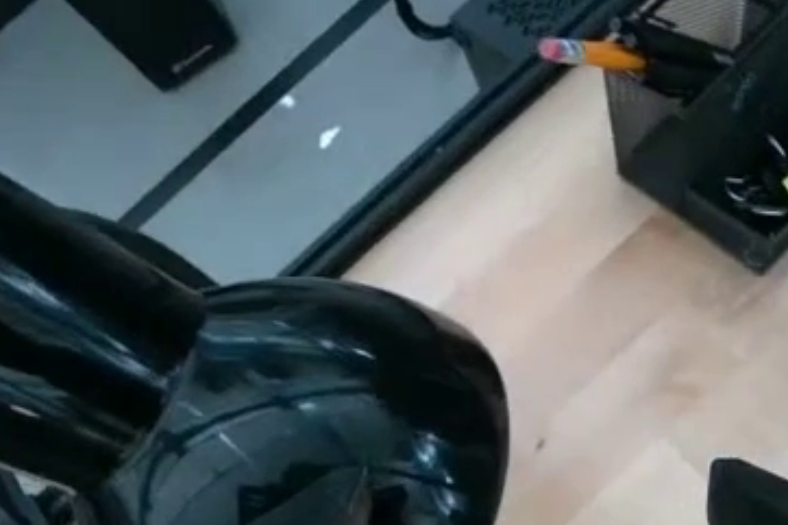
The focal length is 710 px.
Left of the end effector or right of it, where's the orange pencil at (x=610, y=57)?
Going by the photo, right.
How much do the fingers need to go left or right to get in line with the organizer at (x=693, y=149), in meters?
0.103 m right or so.
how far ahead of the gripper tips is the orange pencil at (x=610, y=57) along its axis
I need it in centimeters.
23.4 cm along the approach axis.
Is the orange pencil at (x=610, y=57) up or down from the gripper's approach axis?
It's up.
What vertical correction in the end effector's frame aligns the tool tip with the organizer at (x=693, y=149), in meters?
It's 0.035 m up.
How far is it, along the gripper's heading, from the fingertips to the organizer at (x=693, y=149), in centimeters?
Approx. 27.9 cm.
